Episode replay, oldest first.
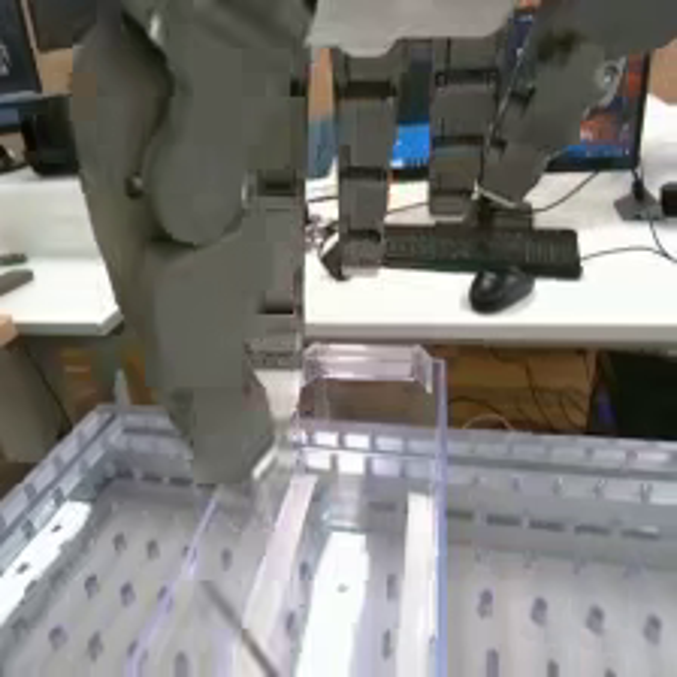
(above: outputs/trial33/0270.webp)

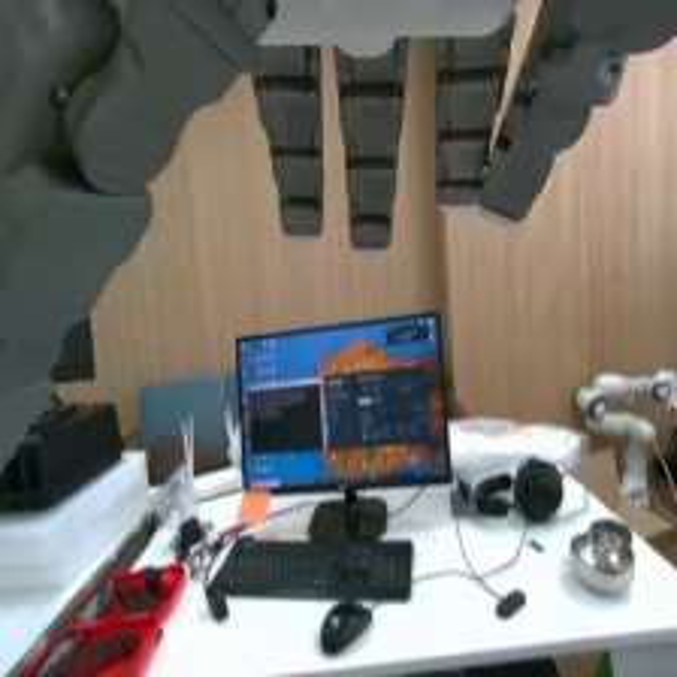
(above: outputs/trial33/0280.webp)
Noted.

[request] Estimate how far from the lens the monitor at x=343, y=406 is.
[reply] Close to 106.8 centimetres.
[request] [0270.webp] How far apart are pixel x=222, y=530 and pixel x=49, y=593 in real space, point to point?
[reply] It comes to 13.6 centimetres.
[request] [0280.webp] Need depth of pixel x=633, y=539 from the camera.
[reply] That's 87.7 centimetres.
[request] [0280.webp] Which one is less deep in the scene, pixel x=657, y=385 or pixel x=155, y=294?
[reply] Pixel x=657, y=385, it seems.
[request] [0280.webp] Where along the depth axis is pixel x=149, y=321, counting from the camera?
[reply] About 282.8 centimetres from the camera.
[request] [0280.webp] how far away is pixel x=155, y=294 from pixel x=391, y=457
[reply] The distance is about 230.2 centimetres.
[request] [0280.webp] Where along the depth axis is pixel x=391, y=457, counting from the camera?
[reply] It's about 104.3 centimetres away.
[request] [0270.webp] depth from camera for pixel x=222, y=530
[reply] The camera is 20.7 centimetres from pixel x=222, y=530.
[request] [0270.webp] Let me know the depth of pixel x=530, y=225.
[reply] 82.3 centimetres or so.
